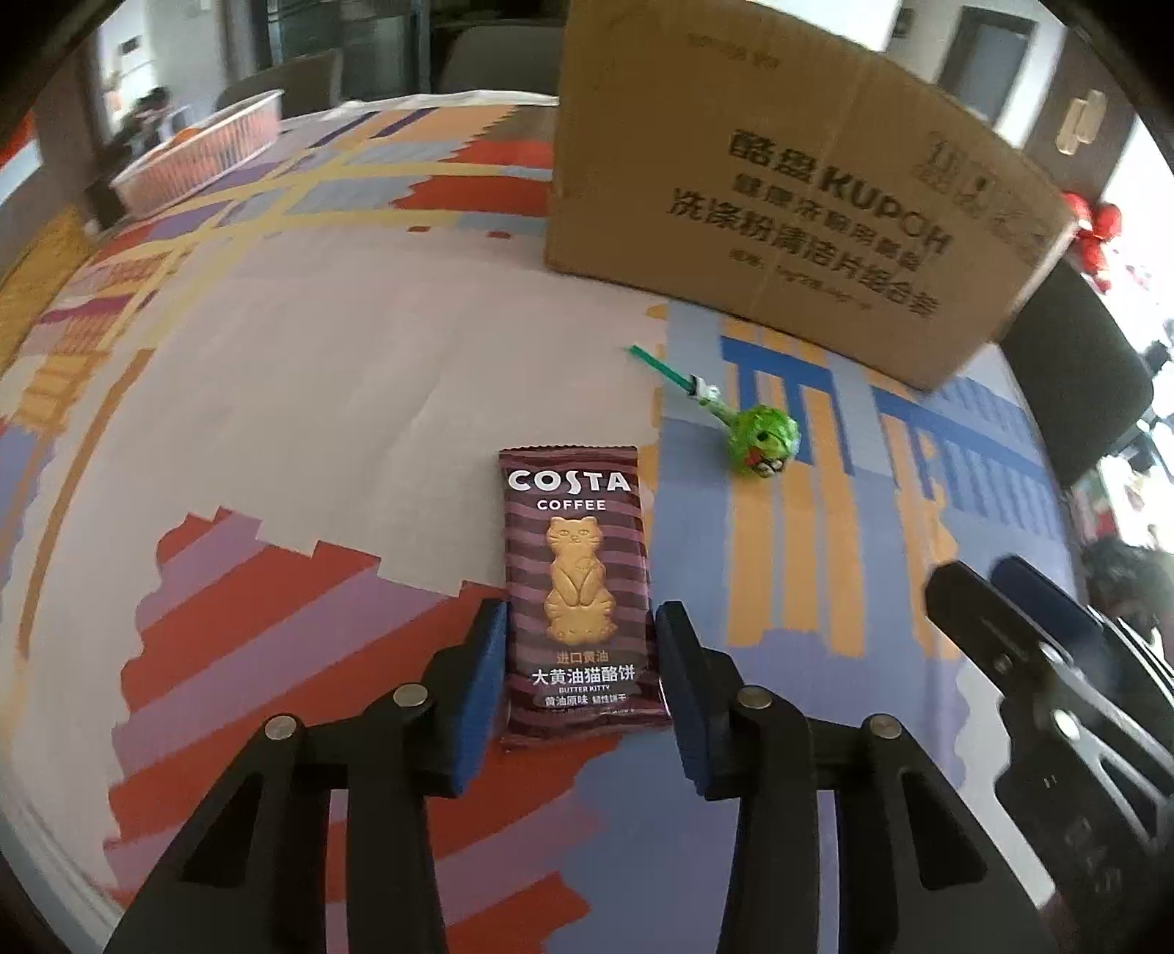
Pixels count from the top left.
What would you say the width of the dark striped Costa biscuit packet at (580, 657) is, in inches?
Approx. 1.5 in.
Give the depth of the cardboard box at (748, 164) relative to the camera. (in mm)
Approx. 127 mm.
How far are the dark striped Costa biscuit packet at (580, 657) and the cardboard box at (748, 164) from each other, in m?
Approx. 0.180 m.
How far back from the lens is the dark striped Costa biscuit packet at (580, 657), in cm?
Approx. 11.3 cm.
